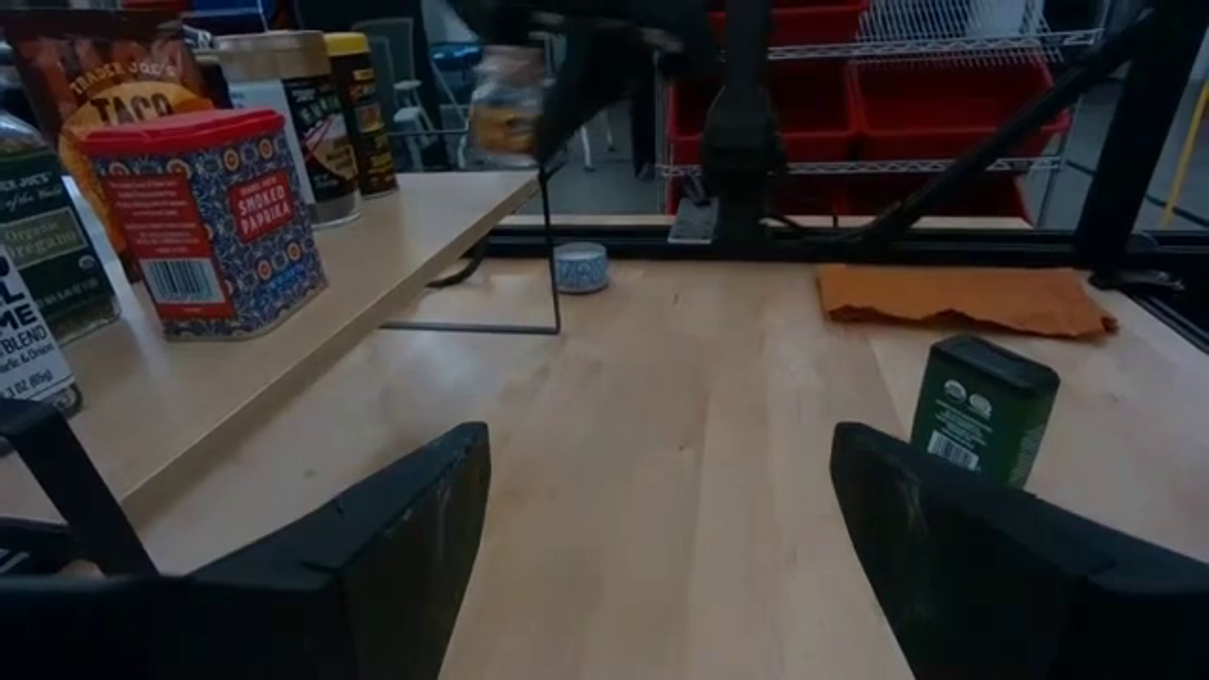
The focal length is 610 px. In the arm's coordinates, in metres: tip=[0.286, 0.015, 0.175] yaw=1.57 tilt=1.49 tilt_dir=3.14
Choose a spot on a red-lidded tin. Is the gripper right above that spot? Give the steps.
Red-lidded tin: pixel (195, 169)
Where the gripper would land: below the picture
Offset right in the picture ≈ -0.161 m
Offset up in the picture ≈ 0.137 m
Picture right, in the arm's axes = (cos(yaw), sin(yaw)) = (cos(1.57), sin(1.57)) = (0.001, 1.000)
Picture up, in the arm's axes = (-sin(yaw), cos(yaw)) = (-1.000, 0.001)
Move = offset right × picture right + offset up × picture up = -0.161 × (0.001, 1.000) + 0.137 × (-1.000, 0.001) = (-0.137, -0.161) m
New position = tip + move = (0.286, 0.015) + (-0.137, -0.161) = (0.149, -0.146) m
Length of the move = √((-0.137)² + (-0.161)²) = 0.211 m
Lined up (within 0.02 m)? 0.211 ≥ 0.02, so no
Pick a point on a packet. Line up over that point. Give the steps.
Packet: pixel (106, 67)
Where the gripper would land: below the picture
Offset right in the picture ≈ -0.254 m
Offset up in the picture ≈ 0.234 m
Picture right, in the arm's axes = (cos(yaw), sin(yaw)) = (cos(1.57), sin(1.57)) = (0.001, 1.000)
Picture up, in the arm's axes = (-sin(yaw), cos(yaw)) = (-1.000, 0.001)
Move = offset right × picture right + offset up × picture up = -0.254 × (0.001, 1.000) + 0.234 × (-1.000, 0.001) = (-0.234, -0.254) m
New position = tip + move = (0.286, 0.015) + (-0.234, -0.254) = (0.052, -0.239) m
Length of the move = √((-0.234)² + (-0.254)²) = 0.345 m
Already lined up (within 0.02 m)? 0.345 ≥ 0.02, so no
